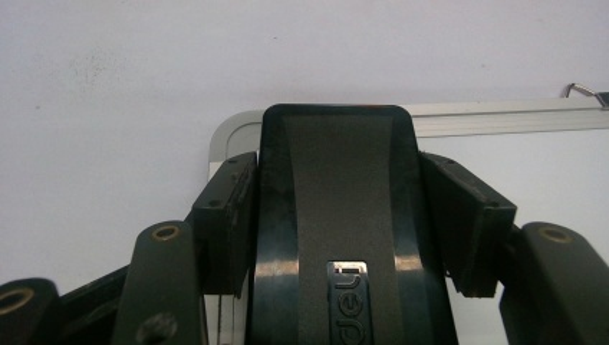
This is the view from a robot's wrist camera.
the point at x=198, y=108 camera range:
152 mm
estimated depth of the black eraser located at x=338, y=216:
84 mm
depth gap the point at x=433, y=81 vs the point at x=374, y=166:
73 mm
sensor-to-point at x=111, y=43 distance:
174 mm
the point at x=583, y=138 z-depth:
138 mm
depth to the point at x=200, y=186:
131 mm
